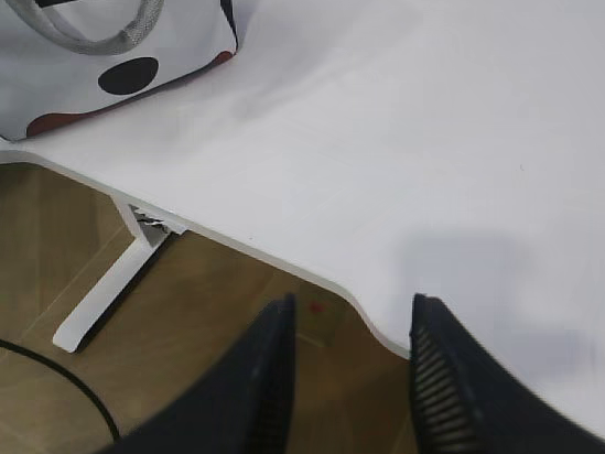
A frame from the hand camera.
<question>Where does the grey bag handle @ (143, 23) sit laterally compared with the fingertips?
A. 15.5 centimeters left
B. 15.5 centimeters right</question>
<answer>A</answer>
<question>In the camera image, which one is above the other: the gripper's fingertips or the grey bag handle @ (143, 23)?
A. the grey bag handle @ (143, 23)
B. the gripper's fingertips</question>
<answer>A</answer>
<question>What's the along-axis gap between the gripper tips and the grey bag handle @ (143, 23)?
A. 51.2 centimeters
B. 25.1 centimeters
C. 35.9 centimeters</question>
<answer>C</answer>
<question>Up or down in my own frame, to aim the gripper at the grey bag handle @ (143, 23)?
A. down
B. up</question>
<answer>B</answer>
